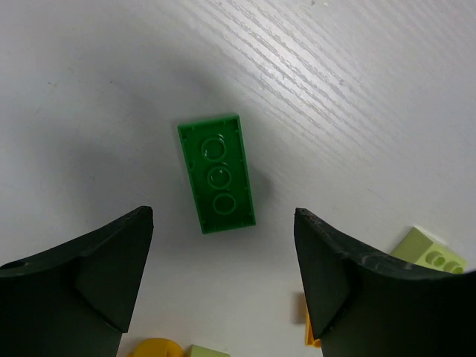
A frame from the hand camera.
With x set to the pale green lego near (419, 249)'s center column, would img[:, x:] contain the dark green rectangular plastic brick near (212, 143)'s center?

no

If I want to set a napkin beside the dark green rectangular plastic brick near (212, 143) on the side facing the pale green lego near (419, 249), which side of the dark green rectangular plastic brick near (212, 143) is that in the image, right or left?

right

